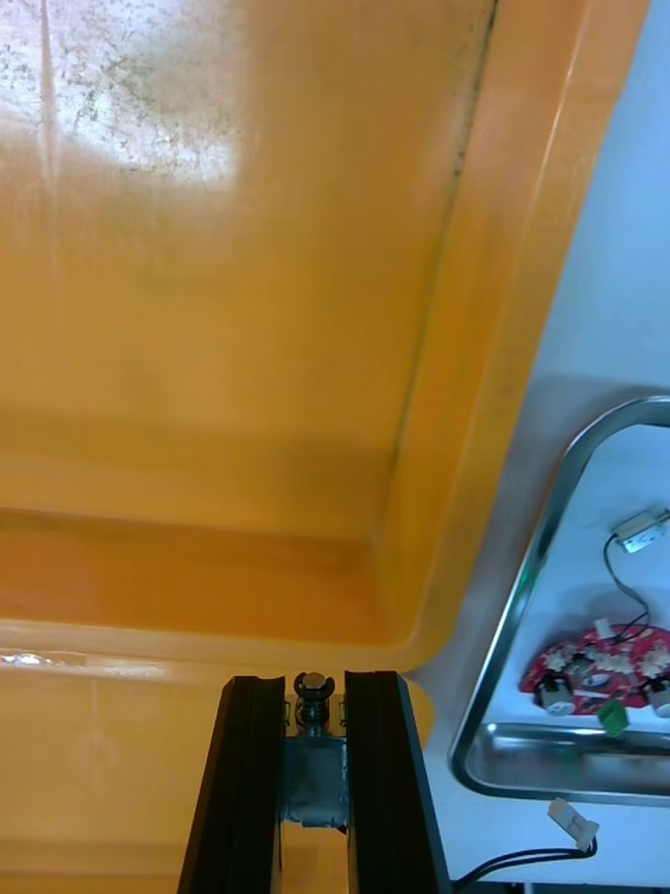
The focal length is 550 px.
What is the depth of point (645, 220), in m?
0.22
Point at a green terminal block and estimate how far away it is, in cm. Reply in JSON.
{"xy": [613, 718], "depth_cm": 32.2}
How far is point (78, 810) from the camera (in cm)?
35.9
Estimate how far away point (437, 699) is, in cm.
32.9
